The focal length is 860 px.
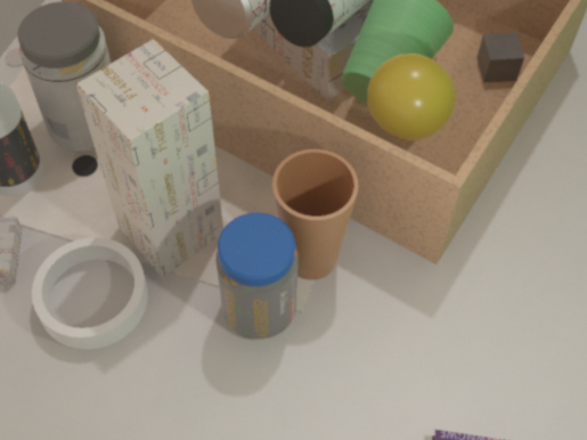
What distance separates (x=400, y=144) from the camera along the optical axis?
32.14 inches

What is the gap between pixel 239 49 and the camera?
2.880 feet

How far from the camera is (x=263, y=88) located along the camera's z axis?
27.52 inches

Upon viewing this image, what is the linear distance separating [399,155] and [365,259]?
0.13m

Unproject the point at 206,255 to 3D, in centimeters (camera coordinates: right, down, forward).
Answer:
(-7.6, 3.1, 75.4)

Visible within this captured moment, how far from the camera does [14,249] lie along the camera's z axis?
2.426ft

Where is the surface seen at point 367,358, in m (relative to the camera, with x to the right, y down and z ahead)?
(0.060, 0.112, 0.708)

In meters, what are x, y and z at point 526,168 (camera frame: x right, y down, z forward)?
(0.218, -0.049, 0.809)

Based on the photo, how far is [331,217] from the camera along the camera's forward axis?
642mm

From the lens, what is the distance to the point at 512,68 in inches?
33.18

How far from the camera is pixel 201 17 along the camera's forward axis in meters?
0.76

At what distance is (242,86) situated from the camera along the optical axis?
0.71 metres

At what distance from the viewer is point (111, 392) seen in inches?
27.18
